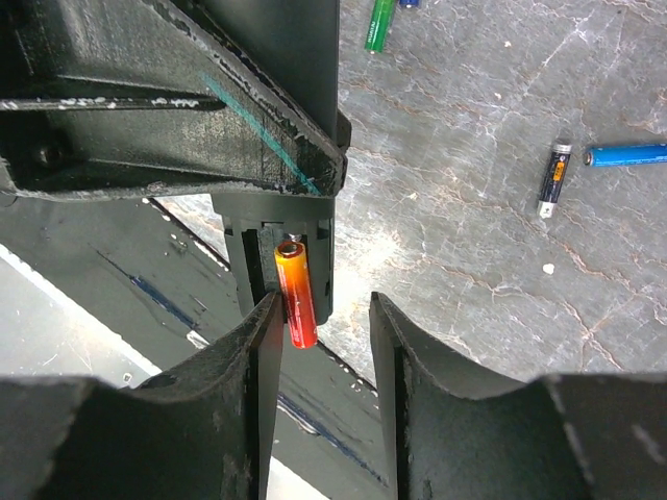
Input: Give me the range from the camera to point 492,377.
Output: 7.4 cm
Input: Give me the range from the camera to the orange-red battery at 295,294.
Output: 14.2 cm
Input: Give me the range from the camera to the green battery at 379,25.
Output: 21.7 cm
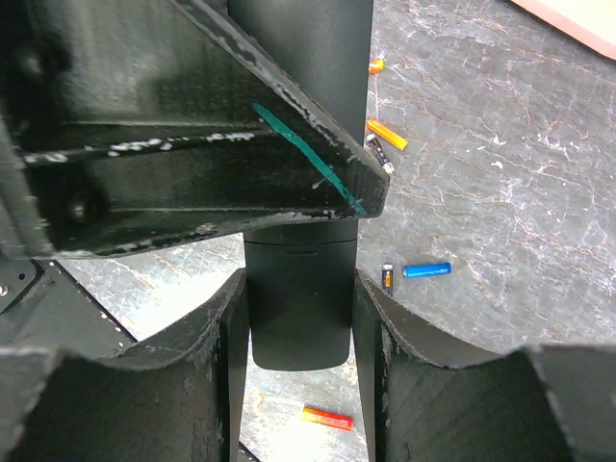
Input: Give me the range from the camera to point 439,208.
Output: 35.7 cm
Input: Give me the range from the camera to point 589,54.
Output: 37.9 cm
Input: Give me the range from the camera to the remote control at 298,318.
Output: 13.4 cm
